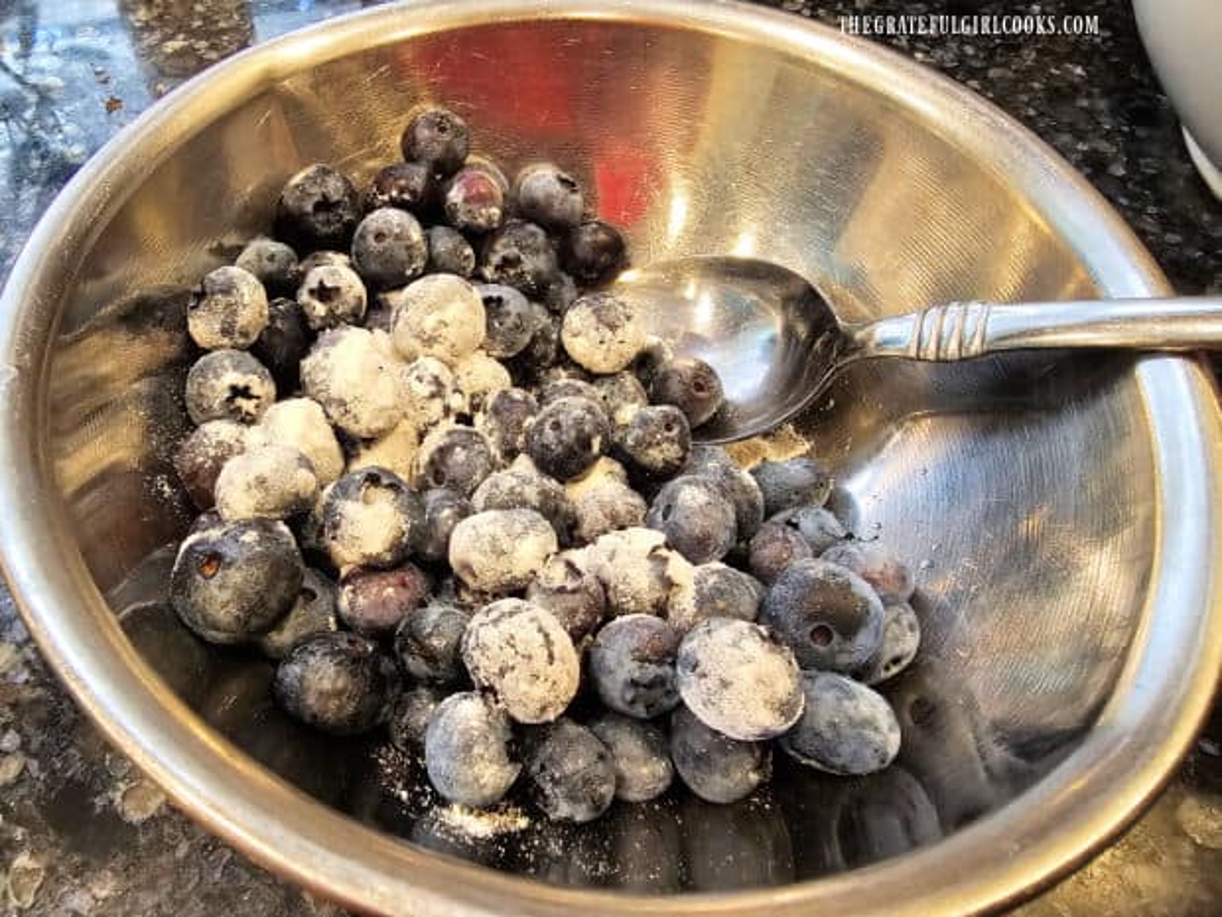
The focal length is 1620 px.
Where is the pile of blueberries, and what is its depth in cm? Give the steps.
Location: (509, 505)
Edge pixels: (219, 269), (870, 772)
Span in the image = √((870 − 219)² + (772 − 269)²) = 823 px
Physical span ≈ 10.0 cm
Depth = focal length × physical span ÷ span in the image = 1620 × 10.0 ÷ 823 = 19.7 cm
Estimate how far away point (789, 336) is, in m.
0.233
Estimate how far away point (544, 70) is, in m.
0.242
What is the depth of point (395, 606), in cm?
19.1
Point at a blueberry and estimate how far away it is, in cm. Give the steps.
Location: (235, 578)
Edge pixels: (178, 614), (296, 545)
Span in the image = √((296 − 178)² + (614 − 545)²) = 137 px
Physical span ≈ 1.5 cm
Depth = focal length × physical span ÷ span in the image = 1620 × 1.5 ÷ 137 = 17.7 cm
